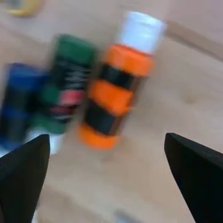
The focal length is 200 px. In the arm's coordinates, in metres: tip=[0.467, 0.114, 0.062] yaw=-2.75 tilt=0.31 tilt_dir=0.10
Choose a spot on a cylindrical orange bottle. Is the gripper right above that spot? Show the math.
Cylindrical orange bottle: at (116, 82)
Where the gripper would land: (124, 119)
Offset right in the image ≈ -0.006 m
Offset up in the image ≈ 0.027 m
Image right, in the arm's axes = (cos(yaw), sin(yaw)) = (cos(-2.75), sin(-2.75)) = (-0.924, -0.382)
Image up, in the arm's axes = (-sin(yaw), cos(yaw)) = (0.382, -0.924)
Move = offset right × image right + offset up × image up = -0.006 × (-0.924, -0.382) + 0.027 × (0.382, -0.924) = (0.016, -0.023) m
New position = tip + move = (0.467, 0.114) + (0.016, -0.023) = (0.483, 0.091) m
Distance to move = √(0.016² + (-0.023)²) = 0.028 m
Lined up (within 0.02 m)? 0.028 ≥ 0.02, so no
